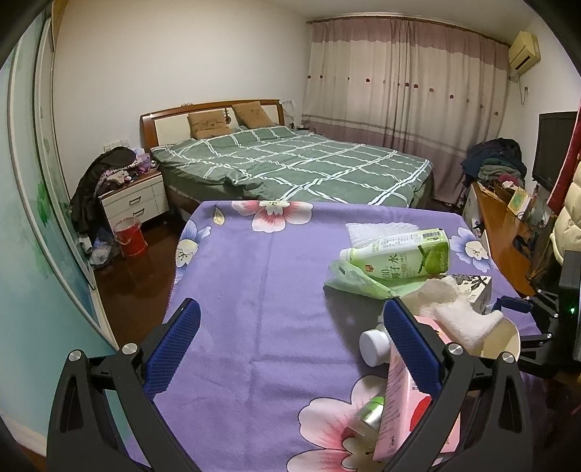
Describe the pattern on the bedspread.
pale crisscrossing lines on green
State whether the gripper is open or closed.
open
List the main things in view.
A bed with pillows, a curtain, a nightstand, a red bin, a wall-mounted air conditioner, and a flowered purple tablecloth with a green-and-white cylinder, a pink carton and other items on it are in view, along with black gripper pads.
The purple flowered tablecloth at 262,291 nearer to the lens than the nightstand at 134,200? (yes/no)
yes
